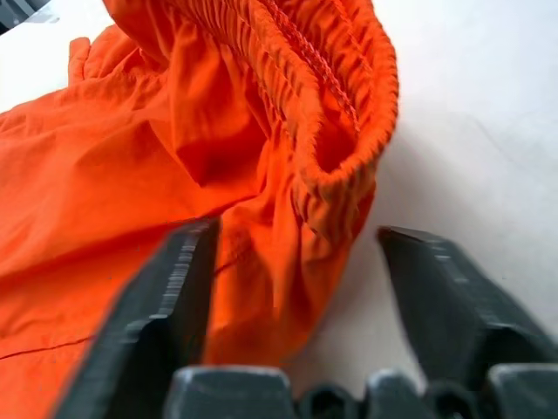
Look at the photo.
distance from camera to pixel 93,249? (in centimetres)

~14.3cm

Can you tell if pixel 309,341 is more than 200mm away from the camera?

no

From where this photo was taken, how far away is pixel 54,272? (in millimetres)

~145mm

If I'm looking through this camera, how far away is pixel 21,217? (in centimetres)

~17.3cm

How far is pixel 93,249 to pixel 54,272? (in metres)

~0.021m

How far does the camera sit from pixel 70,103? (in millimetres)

~228mm

